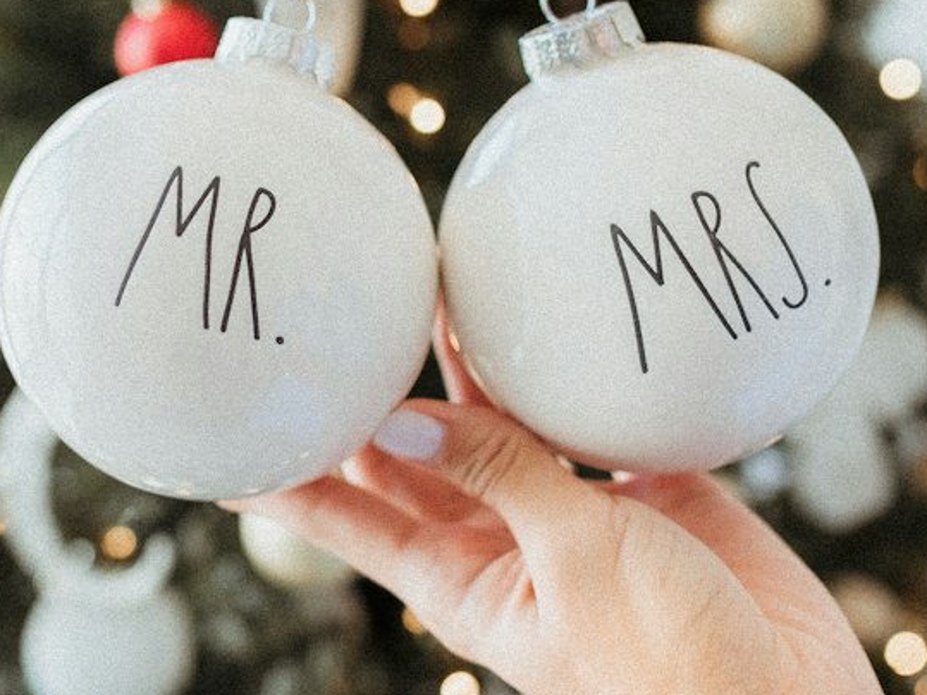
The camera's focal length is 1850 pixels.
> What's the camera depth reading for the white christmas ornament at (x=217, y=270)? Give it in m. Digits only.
0.398
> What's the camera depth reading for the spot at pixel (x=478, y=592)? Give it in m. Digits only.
0.510
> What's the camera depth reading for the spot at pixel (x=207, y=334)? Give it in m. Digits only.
0.399
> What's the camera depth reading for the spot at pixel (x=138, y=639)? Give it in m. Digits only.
0.739
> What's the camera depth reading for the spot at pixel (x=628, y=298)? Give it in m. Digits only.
0.414
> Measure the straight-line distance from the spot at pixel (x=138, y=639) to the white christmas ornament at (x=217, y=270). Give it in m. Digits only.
0.378
